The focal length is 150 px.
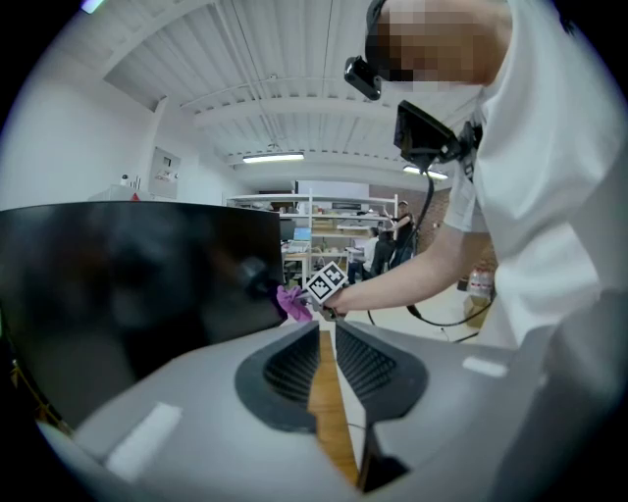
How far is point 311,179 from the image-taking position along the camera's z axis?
3374mm

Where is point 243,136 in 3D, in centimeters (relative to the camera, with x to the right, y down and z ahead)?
(-133.7, -203.3, 210.3)

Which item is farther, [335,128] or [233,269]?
[335,128]

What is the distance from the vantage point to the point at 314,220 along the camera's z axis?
9.678ft

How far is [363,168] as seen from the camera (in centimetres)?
307.8

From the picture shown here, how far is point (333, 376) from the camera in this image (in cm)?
32.2

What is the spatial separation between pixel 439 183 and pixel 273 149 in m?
4.108

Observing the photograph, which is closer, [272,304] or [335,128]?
[272,304]

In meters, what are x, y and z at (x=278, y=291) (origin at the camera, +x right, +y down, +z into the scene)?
(-0.120, 0.124, 0.422)

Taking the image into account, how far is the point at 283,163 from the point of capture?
3.080 meters

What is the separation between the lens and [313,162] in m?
3.062

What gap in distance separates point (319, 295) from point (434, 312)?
214.2 centimetres

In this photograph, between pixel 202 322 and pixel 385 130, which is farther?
pixel 385 130

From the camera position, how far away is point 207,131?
1.729m

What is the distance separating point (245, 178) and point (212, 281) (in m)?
3.841

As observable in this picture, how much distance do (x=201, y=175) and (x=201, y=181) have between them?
0.122 metres

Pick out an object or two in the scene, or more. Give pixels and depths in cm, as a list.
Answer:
- cloth [292,302]: 44.3 cm

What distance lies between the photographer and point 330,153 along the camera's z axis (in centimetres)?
278.8
